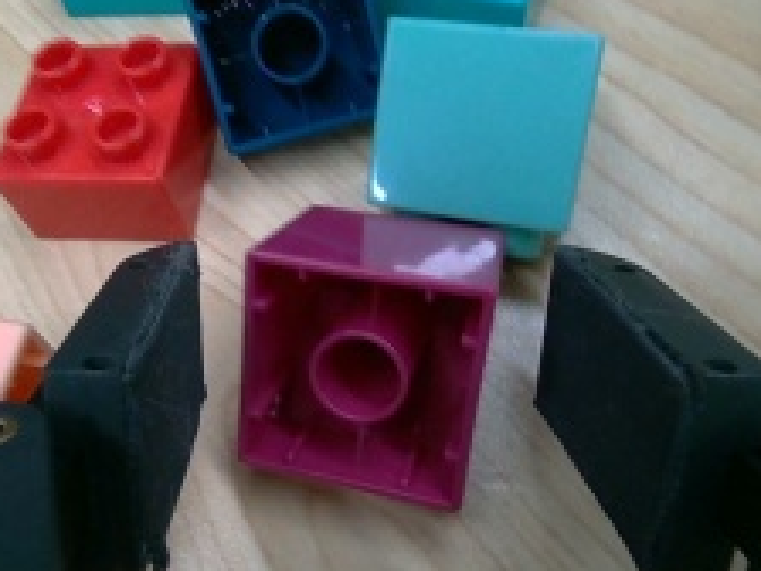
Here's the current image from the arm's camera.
Q: To drag the smooth-faced teal brick at 480,127 away from the navy brick at 283,42, should I pull it leftward in the picture?
A: no
Q: Which direction, right or left, should a viewer glance to move from the navy brick at 283,42 over to the smooth-faced teal brick at 480,127 in this picture?
A: right
